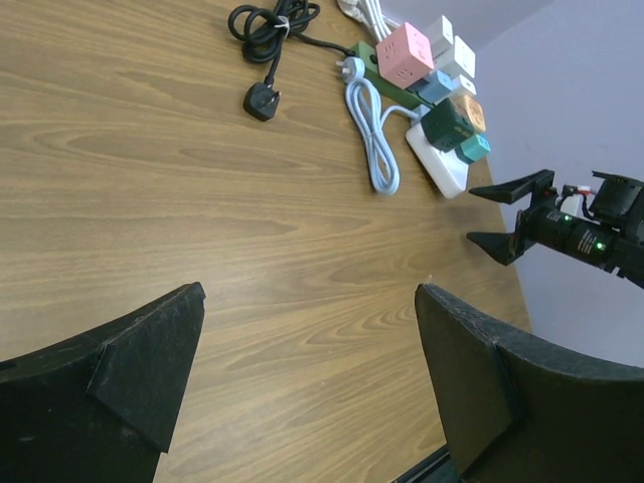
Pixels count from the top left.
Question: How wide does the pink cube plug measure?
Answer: Around 8.9 cm

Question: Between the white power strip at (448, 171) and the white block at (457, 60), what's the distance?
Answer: Around 19.2 cm

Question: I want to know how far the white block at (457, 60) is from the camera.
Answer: Around 65.9 cm

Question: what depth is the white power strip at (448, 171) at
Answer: Around 64.2 cm

